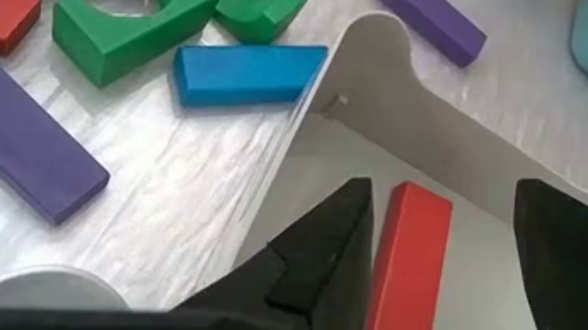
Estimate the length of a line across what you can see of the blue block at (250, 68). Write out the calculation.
Real span ~ 2.7 cm
Edge pixels: (250, 46), (250, 102)
Span in the image = 102 - 46 = 56 px
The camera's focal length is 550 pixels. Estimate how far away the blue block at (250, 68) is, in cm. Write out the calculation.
Distance from the camera = focal length * real span / span in the image = 550 * 2.7 / 56 = 26.5 cm
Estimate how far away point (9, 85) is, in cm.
20.3
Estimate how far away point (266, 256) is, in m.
0.072
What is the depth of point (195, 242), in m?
0.228
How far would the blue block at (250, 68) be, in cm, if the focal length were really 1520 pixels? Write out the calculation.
Distance from the camera = focal length * real span / span in the image = 1520 * 2.7 / 56 = 73.3 cm
